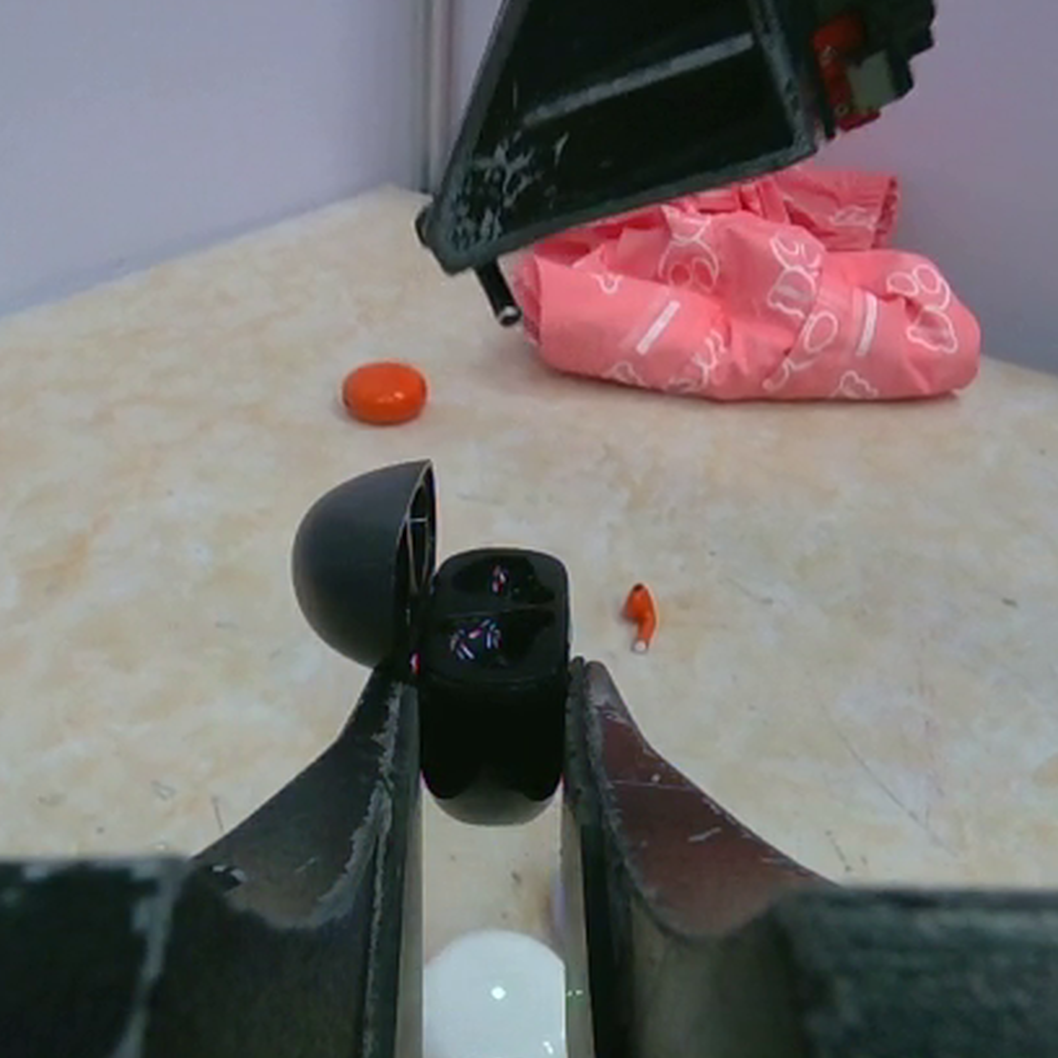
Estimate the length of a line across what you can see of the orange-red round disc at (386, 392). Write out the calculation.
Real size ≈ 4.7 cm
Opposite edges: (343, 392), (426, 392)
Size in pixels = 426 - 343 = 83 px
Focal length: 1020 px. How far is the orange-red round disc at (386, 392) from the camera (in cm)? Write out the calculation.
Depth = focal length · real size / size in pixels = 1020 · 4.7 / 83 = 57.8 cm
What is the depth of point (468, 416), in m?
0.593
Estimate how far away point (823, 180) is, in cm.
74.4
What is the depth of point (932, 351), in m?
0.615
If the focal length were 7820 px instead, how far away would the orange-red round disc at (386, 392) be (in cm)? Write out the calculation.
Depth = focal length · real size / size in pixels = 7820 · 4.7 / 83 = 442.8 cm
